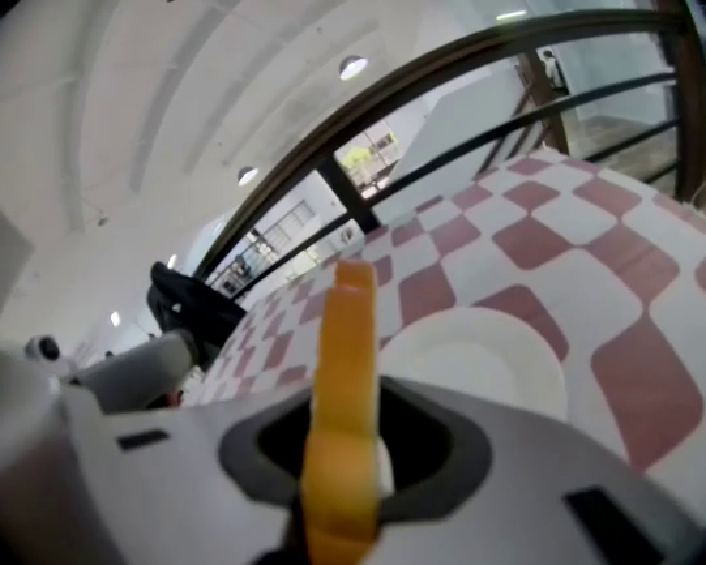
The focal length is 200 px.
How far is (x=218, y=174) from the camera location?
4084mm

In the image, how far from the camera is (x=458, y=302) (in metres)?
0.182

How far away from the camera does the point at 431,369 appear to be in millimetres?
148

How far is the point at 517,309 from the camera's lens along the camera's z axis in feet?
0.446

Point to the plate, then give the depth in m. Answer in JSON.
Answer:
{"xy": [488, 359], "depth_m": 0.124}

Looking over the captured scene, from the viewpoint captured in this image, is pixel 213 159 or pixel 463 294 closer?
pixel 463 294

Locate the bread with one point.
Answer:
[343,386]

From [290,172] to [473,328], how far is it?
20.88 inches

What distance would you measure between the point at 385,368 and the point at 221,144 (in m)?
5.395

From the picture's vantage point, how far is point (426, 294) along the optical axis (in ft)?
0.715

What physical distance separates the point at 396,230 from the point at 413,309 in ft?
0.736

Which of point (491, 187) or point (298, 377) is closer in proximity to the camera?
point (298, 377)

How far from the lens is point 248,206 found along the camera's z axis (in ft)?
1.801

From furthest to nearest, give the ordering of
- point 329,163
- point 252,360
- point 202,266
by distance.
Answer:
point 202,266
point 329,163
point 252,360

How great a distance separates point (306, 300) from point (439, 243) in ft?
0.938

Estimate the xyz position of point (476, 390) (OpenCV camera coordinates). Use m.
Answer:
(0.088, 0.077, 0.116)

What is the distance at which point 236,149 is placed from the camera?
386.2 centimetres

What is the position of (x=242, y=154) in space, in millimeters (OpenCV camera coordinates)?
(-2840, -3287, 4148)

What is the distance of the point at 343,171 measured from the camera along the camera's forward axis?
18.32 inches
